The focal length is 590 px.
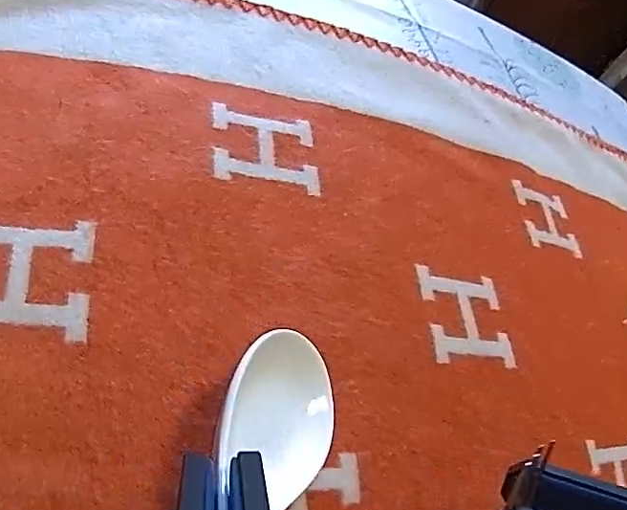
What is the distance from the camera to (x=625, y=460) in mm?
248

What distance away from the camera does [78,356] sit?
0.157 metres

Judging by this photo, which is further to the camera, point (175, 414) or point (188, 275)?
point (188, 275)

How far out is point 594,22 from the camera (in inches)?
36.39

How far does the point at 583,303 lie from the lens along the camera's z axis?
0.295 meters

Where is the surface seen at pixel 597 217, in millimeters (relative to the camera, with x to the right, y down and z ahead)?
(191, -29, 361)

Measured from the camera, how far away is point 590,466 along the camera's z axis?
0.233m

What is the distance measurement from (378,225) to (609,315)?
0.159m

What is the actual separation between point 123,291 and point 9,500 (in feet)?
0.241

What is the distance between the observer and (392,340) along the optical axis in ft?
0.706

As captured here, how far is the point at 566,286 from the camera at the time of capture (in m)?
0.295

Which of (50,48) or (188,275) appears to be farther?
(50,48)

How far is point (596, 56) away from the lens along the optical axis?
39.07 inches

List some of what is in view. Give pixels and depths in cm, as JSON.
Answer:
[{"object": "white spoon", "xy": [289, 412], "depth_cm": 15.9}]

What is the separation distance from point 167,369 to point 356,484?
6.9 cm

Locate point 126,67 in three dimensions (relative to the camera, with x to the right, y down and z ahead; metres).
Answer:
(-0.076, -0.082, 0.233)

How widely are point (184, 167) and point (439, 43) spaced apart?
0.257 m

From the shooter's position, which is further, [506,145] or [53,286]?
[506,145]
